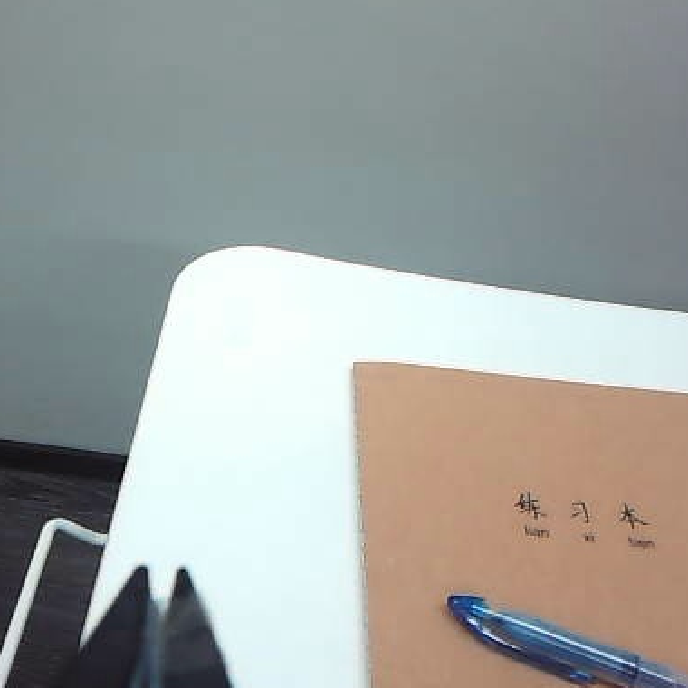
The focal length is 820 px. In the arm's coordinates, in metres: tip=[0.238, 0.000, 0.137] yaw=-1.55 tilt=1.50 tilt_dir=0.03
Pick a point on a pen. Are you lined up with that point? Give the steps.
Pen: pixel (531, 640)
Going straight down, the gripper lands: below the image
Gap right in the image ≈ 0.116 m
Gap up in the image ≈ 0.118 m
Image right, in the arm's axes = (cos(yaw), sin(yaw)) = (cos(-1.55), sin(-1.55)) = (0.021, -1.000)
Image up, in the arm's axes = (-sin(yaw), cos(yaw)) = (1.000, 0.021)
Move = gap right × image right + gap up × image up = 0.116 × (0.021, -1.000) + 0.118 × (1.000, 0.021) = (0.120, -0.114) m
New position = tip + move = (0.238, 0.000) + (0.120, -0.114) = (0.358, -0.114) m
Length of the move = √(0.120² + (-0.114)²) = 0.166 m
Lined up (within 0.02 m)? 0.166 ≥ 0.02, so no
